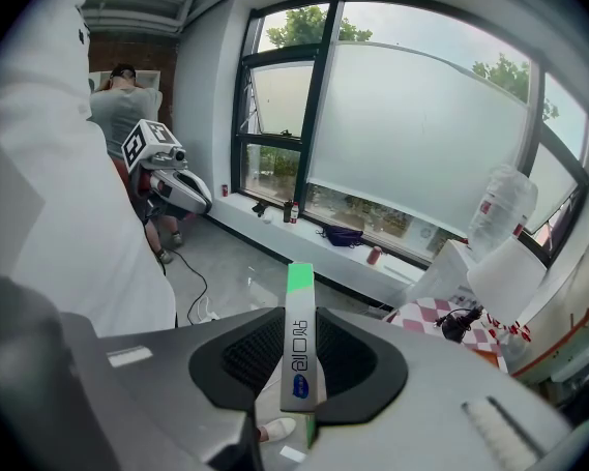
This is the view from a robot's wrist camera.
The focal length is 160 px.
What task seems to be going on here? Holding or moving a small package
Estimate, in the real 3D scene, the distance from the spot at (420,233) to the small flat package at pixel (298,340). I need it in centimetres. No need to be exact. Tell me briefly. Best guess: 153 centimeters.
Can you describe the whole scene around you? You are in a bright room with large dark-framed windows partly covered by pale blinds, and a windowsill with cans and a few other items on it. Your black gripper jaws hold a slim package, and to the right are a water dispenser with a clear bottle and a checkered cloth. On the left are someone in white clothing close by, another gripper-like device with a black-and-white marker, and a person sitting further back.
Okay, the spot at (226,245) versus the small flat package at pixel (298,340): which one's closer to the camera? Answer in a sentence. That would be the small flat package at pixel (298,340).
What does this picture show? A gripper holds a narrow green-and-white package in a room with large windows, while a person sits in the background near another gripper-like device.
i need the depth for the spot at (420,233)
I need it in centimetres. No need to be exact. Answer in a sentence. It's 114 centimeters away.
